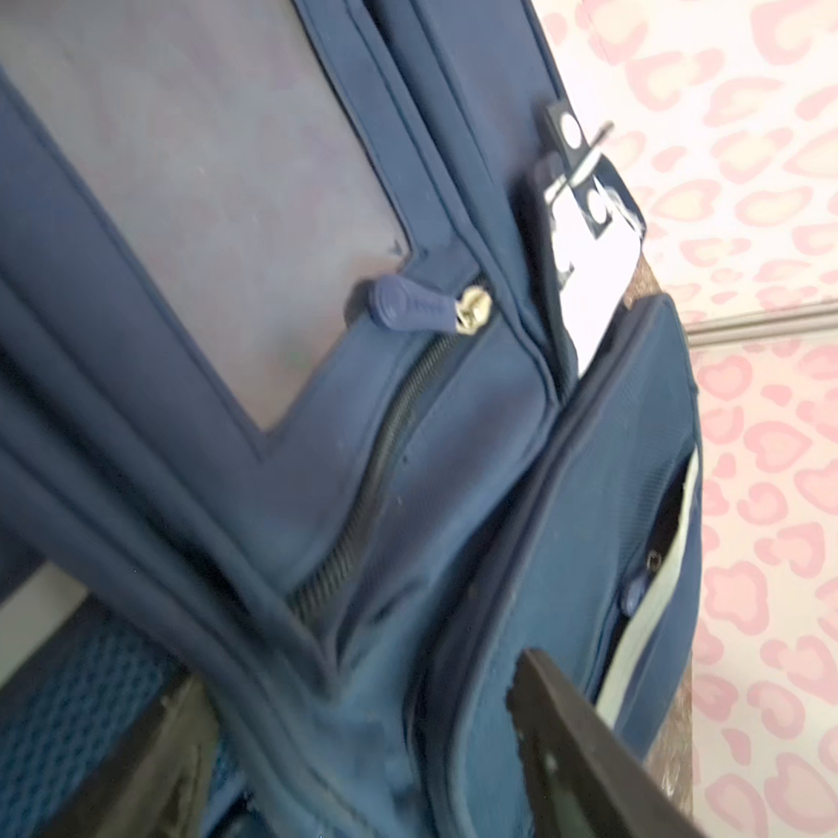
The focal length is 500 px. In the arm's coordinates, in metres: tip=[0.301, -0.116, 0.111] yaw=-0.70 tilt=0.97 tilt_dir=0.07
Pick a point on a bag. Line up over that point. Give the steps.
Bag: pixel (128, 212)
Spot straight below the gripper: (302, 658)
Gap right in the picture ≈ -0.039 m
Gap up in the picture ≈ 0.081 m
Picture right, in the arm's axes = (cos(yaw), sin(yaw)) = (cos(-0.70), sin(-0.70)) = (0.765, -0.644)
Picture up, in the arm's axes = (-sin(yaw), cos(yaw)) = (0.644, 0.765)
Move = gap right × picture right + gap up × picture up = -0.039 × (0.765, -0.644) + 0.081 × (0.644, 0.765) = (0.022, 0.087) m
Goal = tip + move = (0.301, -0.116) + (0.022, 0.087) = (0.323, -0.029) m
Distance to move = √(0.022² + 0.087²) = 0.090 m
Lined up before moving (within 0.02 m)? 0.090 ≥ 0.02, so no
